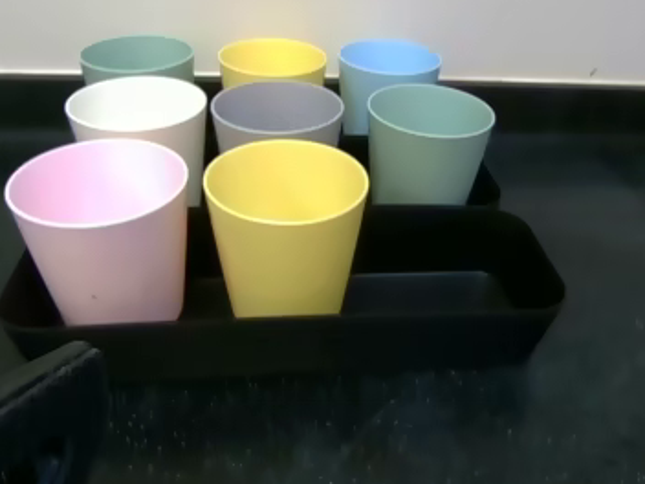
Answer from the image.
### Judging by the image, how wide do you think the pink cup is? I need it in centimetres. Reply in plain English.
The pink cup is roughly 7.0 cm across.

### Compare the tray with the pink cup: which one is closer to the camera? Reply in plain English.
Comparing the tray and the pink cup, the smaller distance from the camera belongs to the pink cup.

